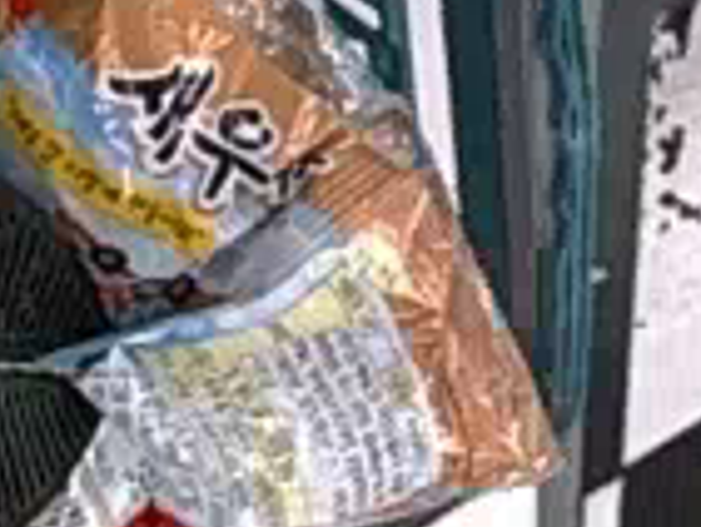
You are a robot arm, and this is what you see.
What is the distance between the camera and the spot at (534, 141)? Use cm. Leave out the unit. 27.0
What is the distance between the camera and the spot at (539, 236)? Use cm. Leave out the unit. 27.9
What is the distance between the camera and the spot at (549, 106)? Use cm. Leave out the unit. 26.5
